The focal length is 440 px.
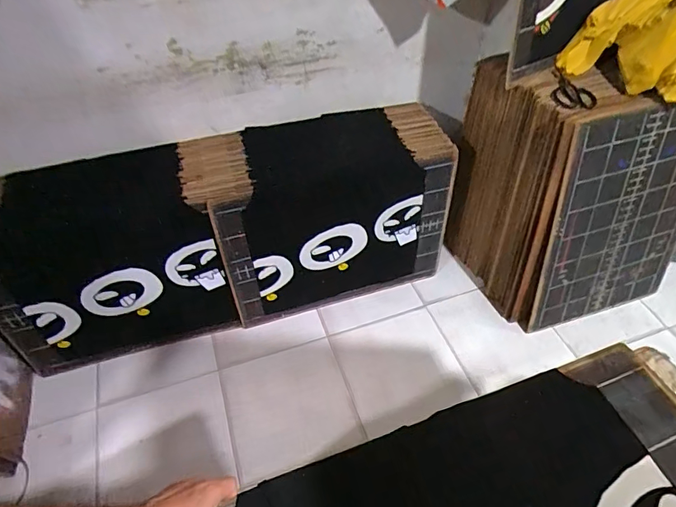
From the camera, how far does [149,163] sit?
4.204ft

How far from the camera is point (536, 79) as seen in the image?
4.181 ft

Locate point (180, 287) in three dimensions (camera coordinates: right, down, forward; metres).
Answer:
(-0.523, 0.114, 1.454)

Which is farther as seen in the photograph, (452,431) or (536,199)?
(536,199)

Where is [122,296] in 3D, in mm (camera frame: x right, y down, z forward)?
(-700, 141, 1425)

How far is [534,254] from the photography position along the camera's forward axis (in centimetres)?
150.0

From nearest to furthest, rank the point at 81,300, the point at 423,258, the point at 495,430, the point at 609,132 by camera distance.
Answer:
1. the point at 495,430
2. the point at 609,132
3. the point at 81,300
4. the point at 423,258

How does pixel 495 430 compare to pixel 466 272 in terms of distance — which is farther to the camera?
pixel 466 272

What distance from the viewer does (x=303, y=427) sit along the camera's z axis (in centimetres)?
147.2

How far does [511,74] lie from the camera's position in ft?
4.054

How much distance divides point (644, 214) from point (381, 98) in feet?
3.175

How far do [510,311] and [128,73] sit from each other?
1.486 metres

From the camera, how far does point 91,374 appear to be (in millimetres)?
1537

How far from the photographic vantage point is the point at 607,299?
1669 mm

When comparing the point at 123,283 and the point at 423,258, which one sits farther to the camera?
the point at 423,258

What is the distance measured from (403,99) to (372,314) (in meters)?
0.825

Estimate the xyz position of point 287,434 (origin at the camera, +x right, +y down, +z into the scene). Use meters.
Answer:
(-0.169, 0.604, 1.461)

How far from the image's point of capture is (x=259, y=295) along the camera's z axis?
1.560 m

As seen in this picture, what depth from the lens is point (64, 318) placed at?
139.6cm

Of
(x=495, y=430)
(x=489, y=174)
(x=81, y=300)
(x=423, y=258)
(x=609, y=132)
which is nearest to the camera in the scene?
(x=495, y=430)

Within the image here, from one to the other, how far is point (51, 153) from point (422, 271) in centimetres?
133.4

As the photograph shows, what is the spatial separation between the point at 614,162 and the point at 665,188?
0.973ft

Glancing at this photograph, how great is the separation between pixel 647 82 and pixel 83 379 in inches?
78.36
